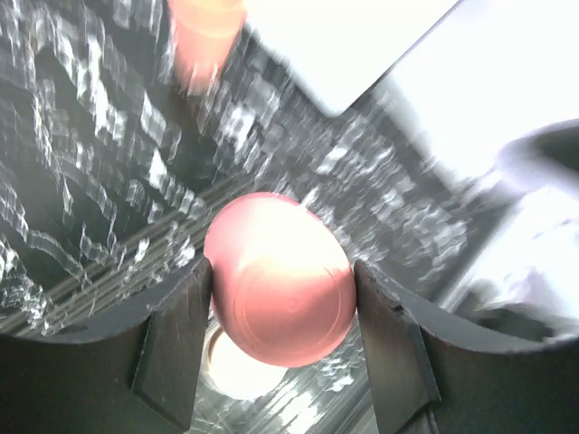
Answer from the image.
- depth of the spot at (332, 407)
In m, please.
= 0.45
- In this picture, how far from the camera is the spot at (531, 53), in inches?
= 20
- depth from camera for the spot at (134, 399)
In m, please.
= 0.07
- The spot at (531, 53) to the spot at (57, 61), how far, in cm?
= 64
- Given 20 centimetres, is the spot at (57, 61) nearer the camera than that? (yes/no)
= no
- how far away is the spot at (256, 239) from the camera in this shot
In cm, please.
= 13
